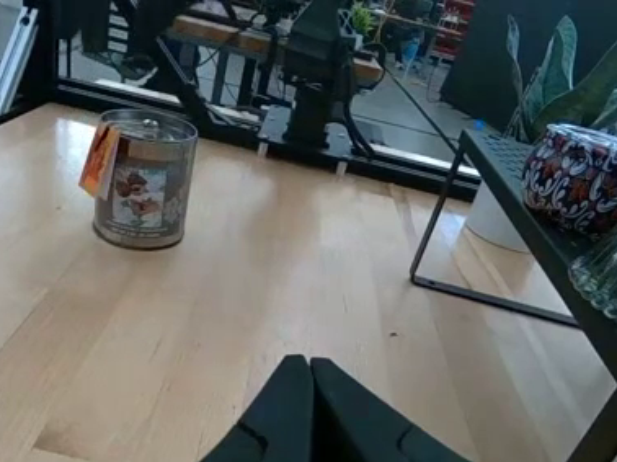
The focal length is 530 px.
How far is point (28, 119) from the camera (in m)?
0.597
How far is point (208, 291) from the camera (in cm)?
38.9
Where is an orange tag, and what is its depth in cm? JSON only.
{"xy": [106, 137], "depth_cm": 37.6}
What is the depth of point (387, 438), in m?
0.071
